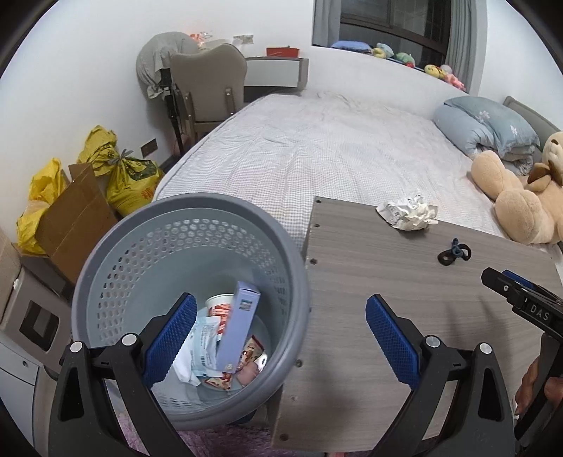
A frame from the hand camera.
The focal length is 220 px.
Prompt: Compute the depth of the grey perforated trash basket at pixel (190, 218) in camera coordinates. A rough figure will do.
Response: Looks like 28 cm.

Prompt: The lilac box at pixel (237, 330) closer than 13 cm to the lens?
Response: No

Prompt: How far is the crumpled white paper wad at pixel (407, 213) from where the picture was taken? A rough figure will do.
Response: I'd say 26 cm.

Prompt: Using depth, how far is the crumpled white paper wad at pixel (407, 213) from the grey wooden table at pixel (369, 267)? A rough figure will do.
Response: Approximately 10 cm.

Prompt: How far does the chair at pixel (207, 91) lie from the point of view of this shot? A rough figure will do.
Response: 97 cm.

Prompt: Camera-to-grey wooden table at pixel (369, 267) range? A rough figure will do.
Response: The depth is 23 cm.

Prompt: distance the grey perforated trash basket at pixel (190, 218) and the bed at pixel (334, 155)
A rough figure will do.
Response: Around 49 cm, point to point.

